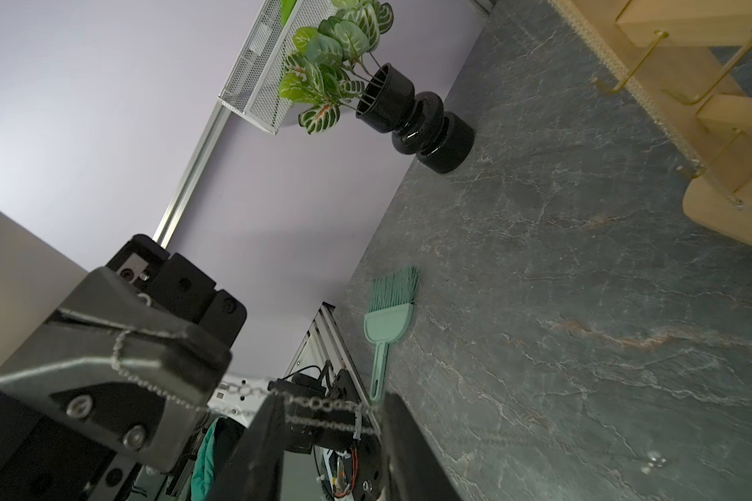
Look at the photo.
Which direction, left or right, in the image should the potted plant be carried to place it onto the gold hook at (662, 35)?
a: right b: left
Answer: a
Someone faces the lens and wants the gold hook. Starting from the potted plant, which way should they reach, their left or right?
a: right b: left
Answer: b
